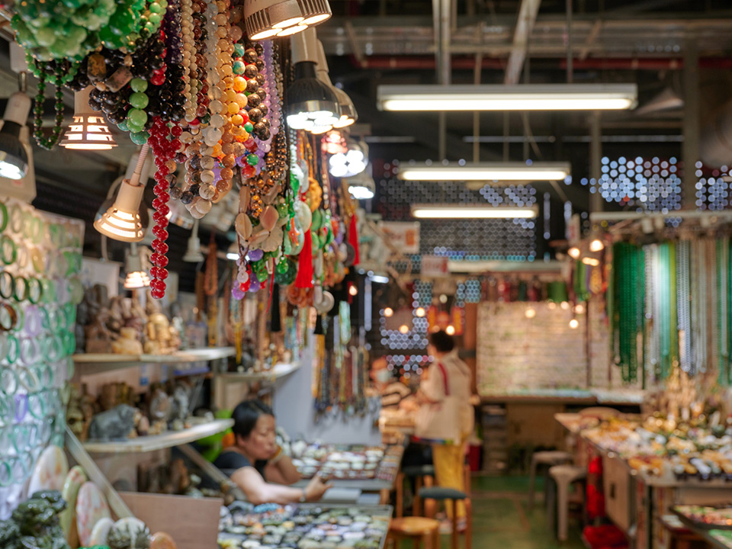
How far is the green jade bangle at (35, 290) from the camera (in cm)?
276.4
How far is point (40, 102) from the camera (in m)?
1.41
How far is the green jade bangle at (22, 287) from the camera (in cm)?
266.6
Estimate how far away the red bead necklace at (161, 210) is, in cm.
131.8
